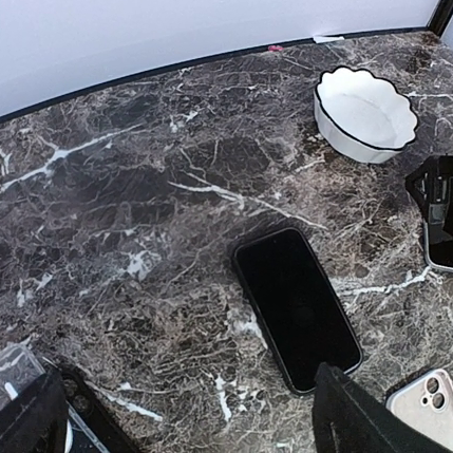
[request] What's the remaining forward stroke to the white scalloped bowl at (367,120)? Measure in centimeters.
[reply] 36.1 cm
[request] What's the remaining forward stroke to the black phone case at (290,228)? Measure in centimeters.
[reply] 23.5 cm
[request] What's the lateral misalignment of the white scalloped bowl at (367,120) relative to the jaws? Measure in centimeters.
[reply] Right 23.3 cm
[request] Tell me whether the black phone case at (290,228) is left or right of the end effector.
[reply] Right
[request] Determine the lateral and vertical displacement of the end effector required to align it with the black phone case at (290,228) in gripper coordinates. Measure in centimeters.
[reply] Right 10.0 cm / down 7.4 cm
